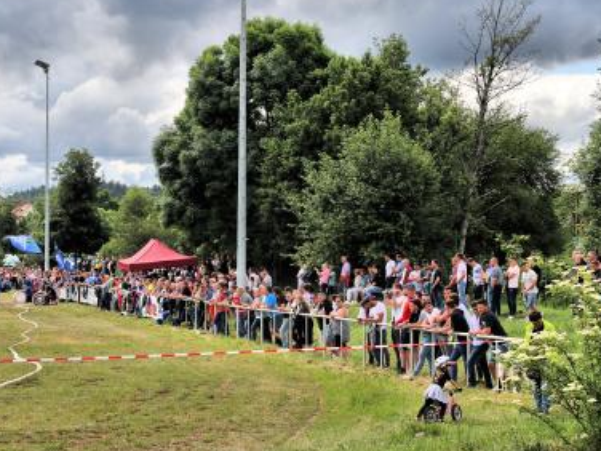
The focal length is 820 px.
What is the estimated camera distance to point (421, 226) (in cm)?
3241

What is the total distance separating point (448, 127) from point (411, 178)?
1516 centimetres

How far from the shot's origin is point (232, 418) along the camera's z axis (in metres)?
13.6

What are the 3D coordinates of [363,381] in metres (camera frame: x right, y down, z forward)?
(1.30, 3.22, 17.03)

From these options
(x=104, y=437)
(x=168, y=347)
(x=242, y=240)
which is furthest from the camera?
(x=242, y=240)

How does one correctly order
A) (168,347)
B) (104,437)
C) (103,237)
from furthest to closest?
(103,237) → (168,347) → (104,437)

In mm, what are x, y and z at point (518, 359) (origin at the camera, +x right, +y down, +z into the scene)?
(2322, 1424, 8893)

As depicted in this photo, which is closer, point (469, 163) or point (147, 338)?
point (147, 338)

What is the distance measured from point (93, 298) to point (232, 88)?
14045 mm

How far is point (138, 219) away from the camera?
72924 mm

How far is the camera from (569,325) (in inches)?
832

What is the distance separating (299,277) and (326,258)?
146cm

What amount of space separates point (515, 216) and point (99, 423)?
50580 millimetres

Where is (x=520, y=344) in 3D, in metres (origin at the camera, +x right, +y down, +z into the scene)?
(2.40, 1.30, 9.13)

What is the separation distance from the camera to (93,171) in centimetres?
7412

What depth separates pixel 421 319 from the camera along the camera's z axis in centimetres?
1823

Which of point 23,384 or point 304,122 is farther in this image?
point 304,122

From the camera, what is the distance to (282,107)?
45.2 meters

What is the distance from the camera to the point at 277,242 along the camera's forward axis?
45.3 metres

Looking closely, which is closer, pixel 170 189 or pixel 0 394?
pixel 0 394

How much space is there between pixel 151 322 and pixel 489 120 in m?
18.9

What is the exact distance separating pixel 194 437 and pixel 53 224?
66.3 m

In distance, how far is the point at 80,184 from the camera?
74274mm
